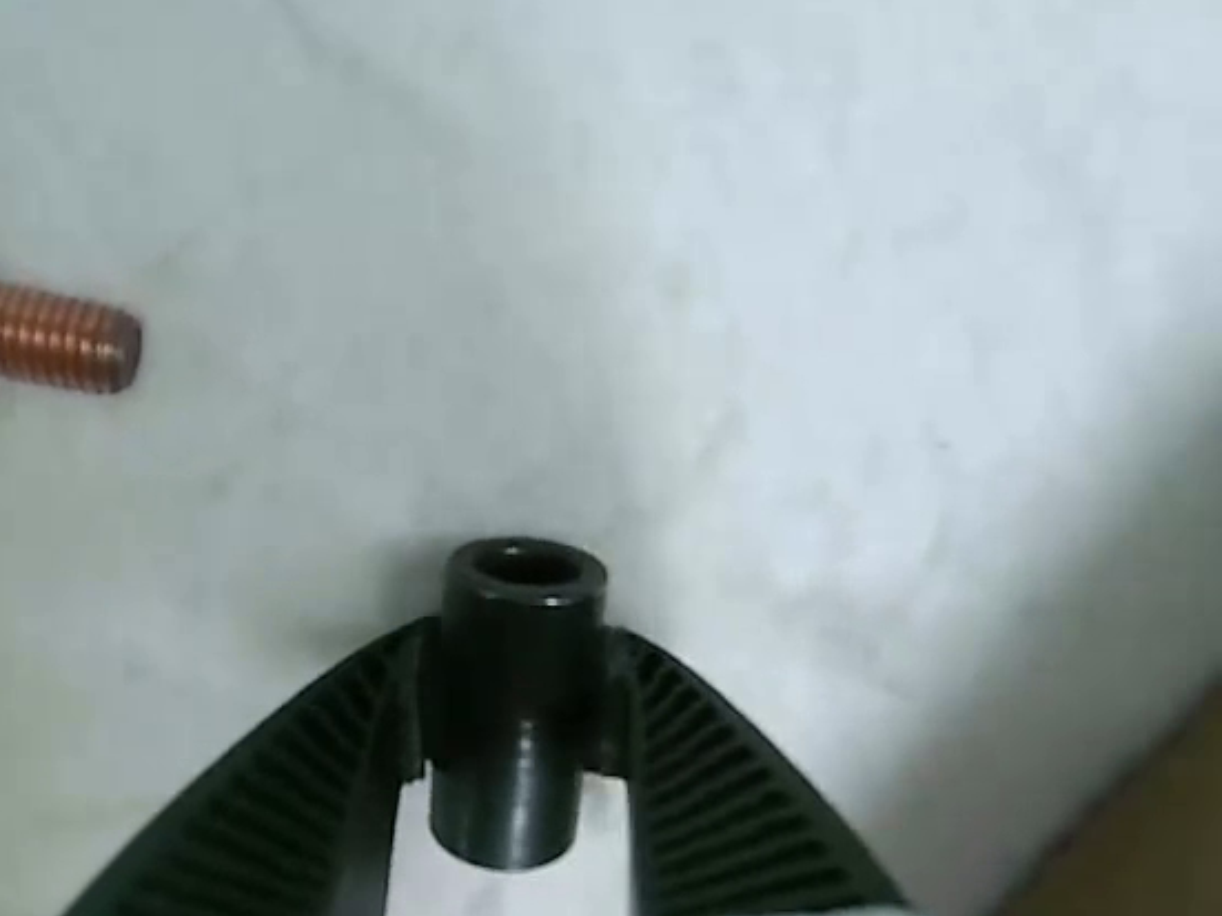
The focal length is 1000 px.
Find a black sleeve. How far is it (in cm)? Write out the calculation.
Location: (515, 701)
Edges: (498, 867), (537, 539)
Size in the image = √((537 − 498)² + (867 − 539)²) = 330 px
Real size ≈ 4.2 cm
Depth = focal length × real size / size in the image = 1000 × 4.2 / 330 = 12.7 cm
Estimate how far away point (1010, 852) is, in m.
0.140
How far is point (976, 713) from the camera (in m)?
0.134
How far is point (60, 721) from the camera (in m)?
0.130
